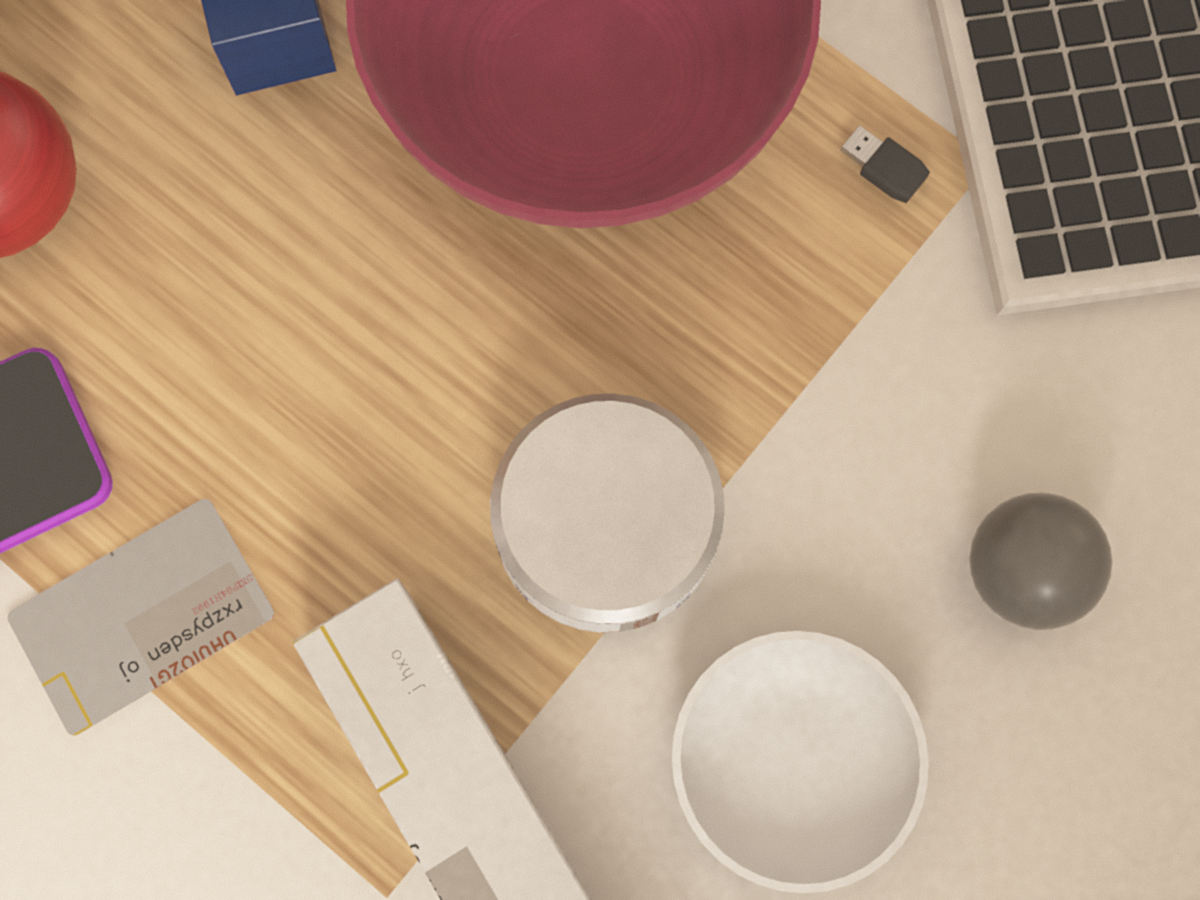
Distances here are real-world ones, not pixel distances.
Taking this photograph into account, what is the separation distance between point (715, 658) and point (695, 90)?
229 mm

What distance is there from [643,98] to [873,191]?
0.10 m

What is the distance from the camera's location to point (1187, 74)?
0.60 metres

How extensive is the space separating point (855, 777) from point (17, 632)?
315mm

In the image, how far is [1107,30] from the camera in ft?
2.00

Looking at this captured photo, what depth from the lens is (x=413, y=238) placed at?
598 mm

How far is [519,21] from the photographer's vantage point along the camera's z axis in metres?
0.62

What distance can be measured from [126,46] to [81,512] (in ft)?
0.64

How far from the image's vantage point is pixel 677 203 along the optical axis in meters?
0.54

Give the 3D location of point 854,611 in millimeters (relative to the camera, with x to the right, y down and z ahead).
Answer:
(96, 61, 566)

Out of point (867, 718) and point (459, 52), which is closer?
point (867, 718)

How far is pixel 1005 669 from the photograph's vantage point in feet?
1.84

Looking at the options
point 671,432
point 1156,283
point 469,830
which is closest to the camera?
point 469,830

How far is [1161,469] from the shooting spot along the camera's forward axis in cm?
58.0

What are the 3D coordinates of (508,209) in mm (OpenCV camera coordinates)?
(-33, -86, 538)

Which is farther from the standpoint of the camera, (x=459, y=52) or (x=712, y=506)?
(x=459, y=52)

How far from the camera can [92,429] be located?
0.58 m

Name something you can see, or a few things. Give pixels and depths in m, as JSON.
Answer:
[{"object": "ball", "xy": [1040, 561], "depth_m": 0.522}, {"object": "bowl", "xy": [800, 762], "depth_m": 0.548}]
